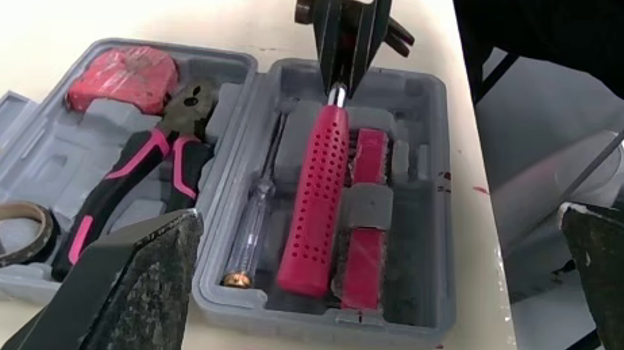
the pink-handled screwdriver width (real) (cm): 2.0
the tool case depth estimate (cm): 29.1
